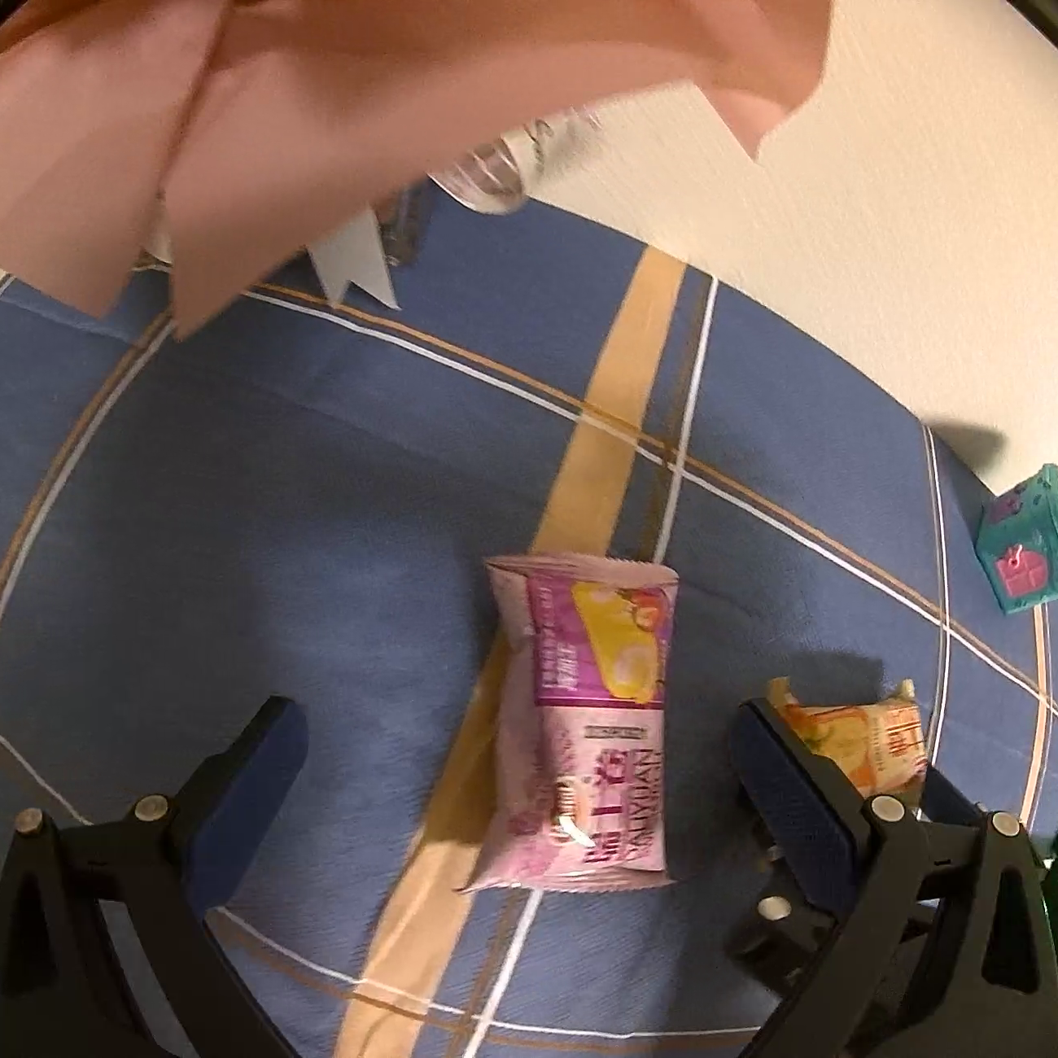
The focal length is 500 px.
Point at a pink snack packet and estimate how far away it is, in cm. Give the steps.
Position in the image: (588, 626)
Edges: (498, 722), (662, 726)
Size in pixels = sqrt((662 - 498)^2 + (726 - 722)^2) = 164 px
True size: about 4.6 cm
Depth = focal length * true size / size in pixels = 500 * 4.6 / 164 = 14.0 cm
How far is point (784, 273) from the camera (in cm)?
23.3
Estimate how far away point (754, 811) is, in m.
0.157
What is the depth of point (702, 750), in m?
0.160
